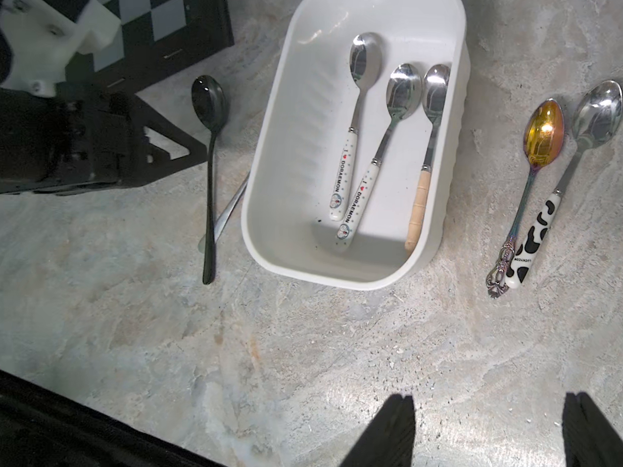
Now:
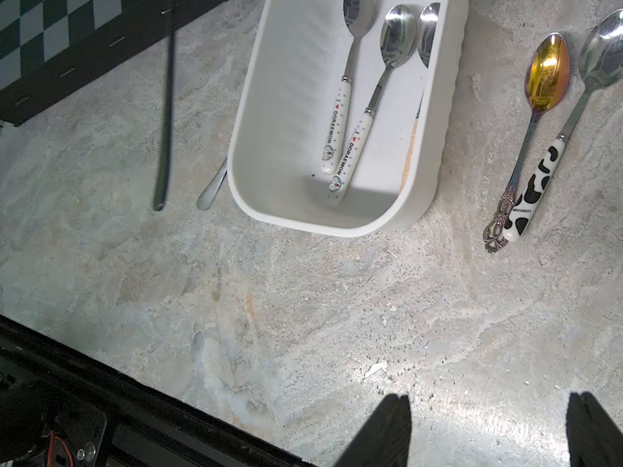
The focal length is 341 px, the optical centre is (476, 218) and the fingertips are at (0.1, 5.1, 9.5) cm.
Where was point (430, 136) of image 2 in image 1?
[440, 189]
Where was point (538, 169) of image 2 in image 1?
[536, 221]
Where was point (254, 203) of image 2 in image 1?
[262, 248]
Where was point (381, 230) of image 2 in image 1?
[392, 281]
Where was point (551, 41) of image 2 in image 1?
[549, 108]
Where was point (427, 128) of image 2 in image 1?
[439, 181]
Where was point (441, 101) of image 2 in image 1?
[449, 155]
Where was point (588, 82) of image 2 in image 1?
[580, 142]
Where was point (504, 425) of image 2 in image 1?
[507, 462]
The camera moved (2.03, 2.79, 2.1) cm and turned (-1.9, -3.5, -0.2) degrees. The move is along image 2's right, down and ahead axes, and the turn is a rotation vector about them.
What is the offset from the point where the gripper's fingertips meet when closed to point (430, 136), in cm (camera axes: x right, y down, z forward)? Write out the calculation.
Match in image 1: (440, 189)
Lens distortion: small, but non-square pixels can throw off triangulation
Estimated depth ≈ 23.9 cm
Right of the camera ≈ -3.3 cm
Down from the camera ≈ -5.4 cm
From the fingertips = (right, down, depth) - fingertips = (-3.3, -5.4, 23.9) - (0.1, 5.1, 9.5) = (-3.4, -10.5, 14.4) cm
Between the fingers? no
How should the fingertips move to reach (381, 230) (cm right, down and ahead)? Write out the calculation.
Match in image 1: (392, 281)
Lens distortion: small
With the camera's turn undone = (392, 281) rotated by (1.9, 3.5, 0.2) degrees = (414, 268)
Parallax in y = 268 - 230 = 38 px
Pixels from centre = 268 - 218 = 50 px
Depth = (focal length · move down - pixels from centre · move ahead) / parallax = (341 · 2.79 - 50 · 2.1) / 38 = (951.39 - 105) / 38 = 846.39 / 38 = 22.3 cm
Right of the camera = (x - centre x) · depth / focal length = (381 - 476) · 22.3 / 341 = -6.2 cm
Down from the camera = (y - centre y) · depth / focal length = (230 - 218) · 22.3 / 341 = 0.8 cm
From the fingertips = (right, down, depth) - fingertips = (-6.2, 0.8, 22.3) - (0.1, 5.1, 9.5) = (-6.3, -4.3, 12.8) cm
Between the fingers? no
